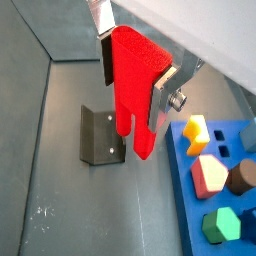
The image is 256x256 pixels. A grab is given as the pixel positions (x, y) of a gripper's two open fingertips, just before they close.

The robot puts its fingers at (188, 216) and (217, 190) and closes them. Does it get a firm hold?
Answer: No

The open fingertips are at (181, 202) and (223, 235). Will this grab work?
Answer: No

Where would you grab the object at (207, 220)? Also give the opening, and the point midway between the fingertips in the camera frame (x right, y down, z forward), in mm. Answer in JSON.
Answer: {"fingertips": [[210, 204], [226, 251]], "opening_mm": 59, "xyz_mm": [167, 133, 278]}

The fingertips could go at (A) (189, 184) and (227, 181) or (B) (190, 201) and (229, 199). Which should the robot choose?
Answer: A

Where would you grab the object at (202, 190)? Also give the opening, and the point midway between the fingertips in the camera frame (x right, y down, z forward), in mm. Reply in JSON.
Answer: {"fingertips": [[197, 154], [217, 206]], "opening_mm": 82, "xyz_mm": [165, 78, 313]}

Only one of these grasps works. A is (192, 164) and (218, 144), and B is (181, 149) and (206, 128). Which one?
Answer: B

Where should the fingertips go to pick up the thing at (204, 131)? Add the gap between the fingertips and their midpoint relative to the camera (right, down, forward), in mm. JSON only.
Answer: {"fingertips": [[175, 126], [212, 146]], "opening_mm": 86, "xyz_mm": [156, 14, 352]}

